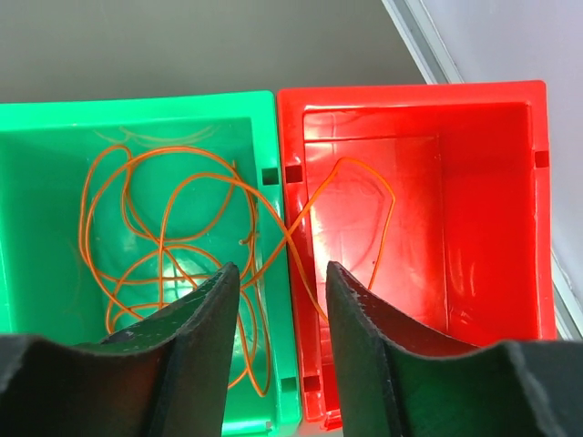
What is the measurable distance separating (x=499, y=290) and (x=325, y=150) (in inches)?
4.93

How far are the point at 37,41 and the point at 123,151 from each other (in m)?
0.09

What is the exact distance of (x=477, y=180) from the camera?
195 mm

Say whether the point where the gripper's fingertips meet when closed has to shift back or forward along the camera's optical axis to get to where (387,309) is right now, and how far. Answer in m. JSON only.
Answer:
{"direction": "back", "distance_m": 0.055}

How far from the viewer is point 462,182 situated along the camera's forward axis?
0.21 metres

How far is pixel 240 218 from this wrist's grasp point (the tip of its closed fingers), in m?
0.08

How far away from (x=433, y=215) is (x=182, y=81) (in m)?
0.18

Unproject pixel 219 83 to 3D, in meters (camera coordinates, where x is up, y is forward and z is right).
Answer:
(0.085, 0.218, -0.044)

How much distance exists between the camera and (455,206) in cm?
22.0

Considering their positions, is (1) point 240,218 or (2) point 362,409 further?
(1) point 240,218

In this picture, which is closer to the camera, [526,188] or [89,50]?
[526,188]

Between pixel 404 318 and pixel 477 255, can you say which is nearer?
pixel 404 318

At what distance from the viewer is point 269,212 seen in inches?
5.80

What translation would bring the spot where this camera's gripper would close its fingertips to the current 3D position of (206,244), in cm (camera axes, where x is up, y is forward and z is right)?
(0.6, 7.1, -4.9)

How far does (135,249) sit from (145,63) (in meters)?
0.11

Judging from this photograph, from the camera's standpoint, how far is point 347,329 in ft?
0.32

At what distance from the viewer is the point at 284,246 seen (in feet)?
0.48

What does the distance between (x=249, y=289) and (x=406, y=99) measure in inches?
5.47

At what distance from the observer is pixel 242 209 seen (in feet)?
0.73

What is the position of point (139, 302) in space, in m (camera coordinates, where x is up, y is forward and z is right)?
(-0.050, 0.217, -0.092)

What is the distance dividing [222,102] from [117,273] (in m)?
0.13

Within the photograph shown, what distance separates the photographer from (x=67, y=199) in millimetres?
189

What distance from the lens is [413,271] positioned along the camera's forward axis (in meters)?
0.23

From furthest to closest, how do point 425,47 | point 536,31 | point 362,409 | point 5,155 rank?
point 425,47, point 536,31, point 5,155, point 362,409

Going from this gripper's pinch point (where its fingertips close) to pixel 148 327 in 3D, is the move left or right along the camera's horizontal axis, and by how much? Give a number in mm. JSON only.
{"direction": "left", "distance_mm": 29}

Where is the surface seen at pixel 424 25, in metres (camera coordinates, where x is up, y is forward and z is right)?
(0.130, 0.234, 0.089)

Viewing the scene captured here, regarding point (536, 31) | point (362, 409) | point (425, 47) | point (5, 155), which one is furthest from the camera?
point (425, 47)
